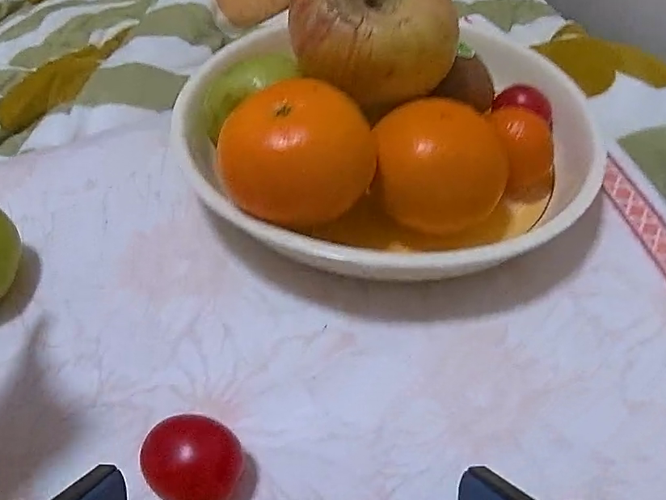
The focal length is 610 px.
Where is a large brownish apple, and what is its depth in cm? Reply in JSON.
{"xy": [371, 21], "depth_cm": 20.8}
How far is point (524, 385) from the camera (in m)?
0.212
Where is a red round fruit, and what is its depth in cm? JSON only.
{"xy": [191, 459], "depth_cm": 18.0}
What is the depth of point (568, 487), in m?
0.188
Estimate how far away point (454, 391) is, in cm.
21.3
